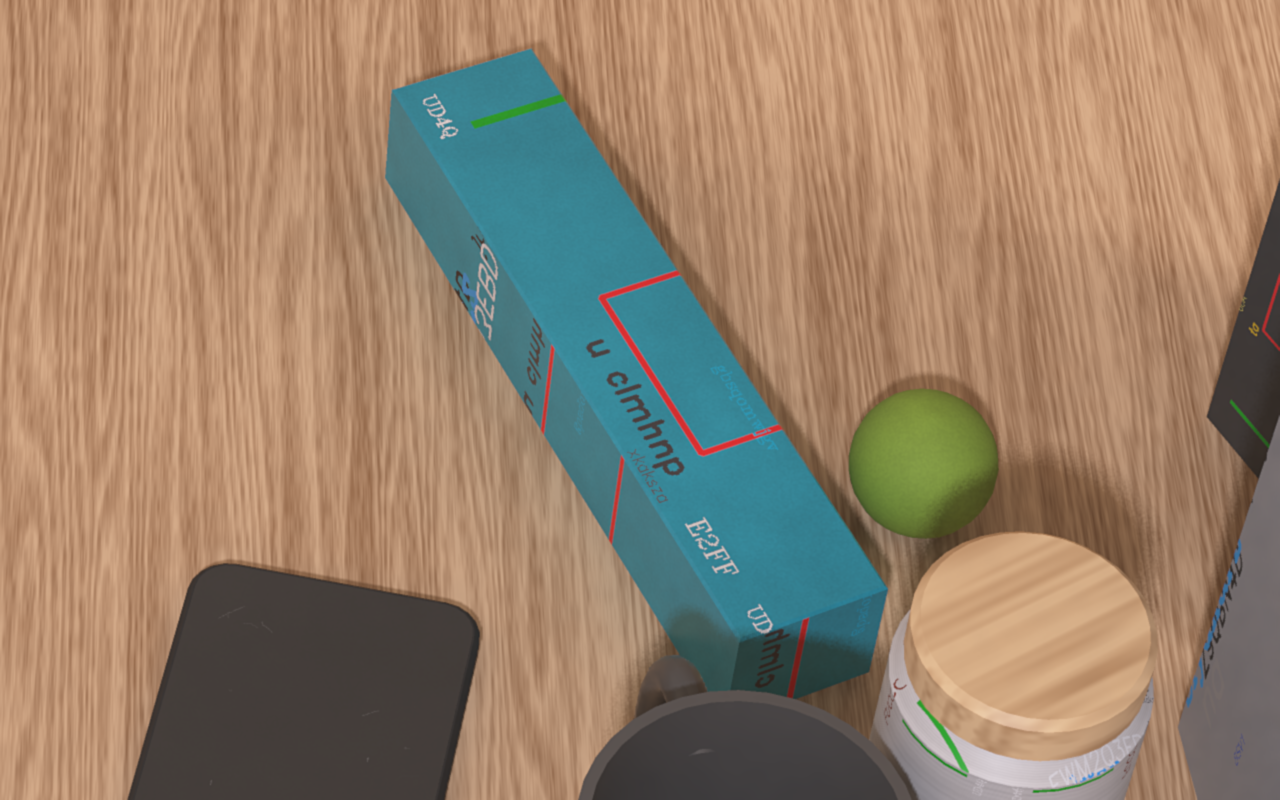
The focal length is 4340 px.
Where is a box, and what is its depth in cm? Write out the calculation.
Pixel: (632, 383)
Edges: (545, 437), (714, 325)
Apparent span = √((714 - 545)² + (437 - 325)²) = 203 px
Actual span ≈ 5.5 cm
Depth = focal length × actual span / apparent span = 4340 × 5.5 / 203 = 117.6 cm
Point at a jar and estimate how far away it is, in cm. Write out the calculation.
Pixel: (1019, 675)
Edges: (886, 665), (1154, 665)
Apparent span = 1154 - 886 = 268 px
Actual span ≈ 6.1 cm
Depth = focal length × actual span / apparent span = 4340 × 6.1 / 268 = 98.8 cm
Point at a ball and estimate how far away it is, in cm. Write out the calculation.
Pixel: (923, 463)
Edges: (851, 445), (995, 481)
Apparent span = √((995 - 851)² + (481 - 445)²) = 148 px
Actual span ≈ 3.9 cm
Depth = focal length × actual span / apparent span = 4340 × 3.9 / 148 = 114.4 cm
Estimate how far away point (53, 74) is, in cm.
123.9
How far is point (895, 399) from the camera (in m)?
1.144
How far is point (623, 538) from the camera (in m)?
1.138
